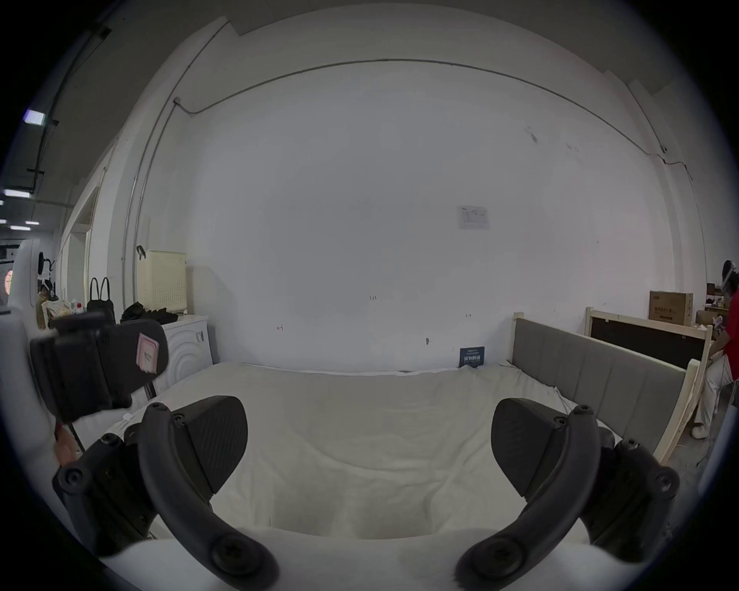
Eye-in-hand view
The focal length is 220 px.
Looking at this photo, is pixel (203, 197) or pixel (201, 349) farther from where the picture was taken?
pixel (203, 197)

how far away is pixel (254, 322) from the camera in this shot
4.8ft

Let me know whether pixel (390, 285) is farther from the camera than 10ft. Reply YES or NO.
NO

Give me the range from the camera to pixel (427, 372).
4.1ft

I want to know how far pixel (440, 124) is from the camera.
4.2ft

What depth does the camera see pixel (448, 344) at?
4.4ft

Give the 3D distance separating pixel (440, 124) and pixel (203, 197).
6.8ft

